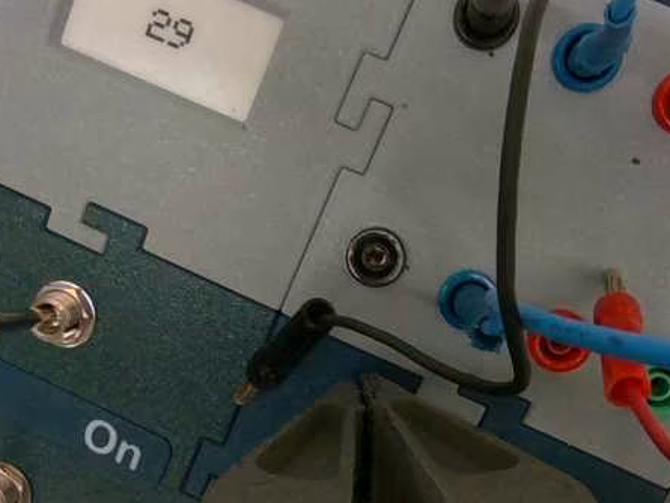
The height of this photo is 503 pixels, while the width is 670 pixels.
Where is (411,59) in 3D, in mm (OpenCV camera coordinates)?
(17, -42, 143)

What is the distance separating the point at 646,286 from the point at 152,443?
0.12 m

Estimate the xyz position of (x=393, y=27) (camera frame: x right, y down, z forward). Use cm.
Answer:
(1.3, -4.9, 14.3)

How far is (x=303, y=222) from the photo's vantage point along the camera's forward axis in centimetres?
14.9

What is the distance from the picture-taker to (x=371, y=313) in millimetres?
149

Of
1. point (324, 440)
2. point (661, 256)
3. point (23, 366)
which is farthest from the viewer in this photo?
point (23, 366)

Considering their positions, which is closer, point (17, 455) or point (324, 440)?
point (324, 440)

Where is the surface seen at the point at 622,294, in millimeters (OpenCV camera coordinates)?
(56, 8, 124)

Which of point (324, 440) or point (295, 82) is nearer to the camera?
point (324, 440)

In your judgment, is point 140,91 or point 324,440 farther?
point 140,91

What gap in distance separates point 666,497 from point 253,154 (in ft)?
0.41

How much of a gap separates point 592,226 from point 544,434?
0.161 ft

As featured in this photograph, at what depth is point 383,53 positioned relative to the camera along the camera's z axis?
144 mm

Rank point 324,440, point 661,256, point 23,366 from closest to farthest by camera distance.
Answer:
point 324,440 → point 661,256 → point 23,366

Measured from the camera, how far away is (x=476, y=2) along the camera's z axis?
0.422 ft

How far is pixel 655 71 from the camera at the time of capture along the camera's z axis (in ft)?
0.45

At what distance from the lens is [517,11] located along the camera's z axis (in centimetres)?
13.6

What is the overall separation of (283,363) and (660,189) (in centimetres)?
8.9

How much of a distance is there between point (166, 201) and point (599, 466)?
119 millimetres

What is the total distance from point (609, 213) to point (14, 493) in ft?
0.53

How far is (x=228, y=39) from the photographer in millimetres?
148

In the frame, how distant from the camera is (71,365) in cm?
16.0

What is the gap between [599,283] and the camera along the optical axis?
0.467 ft
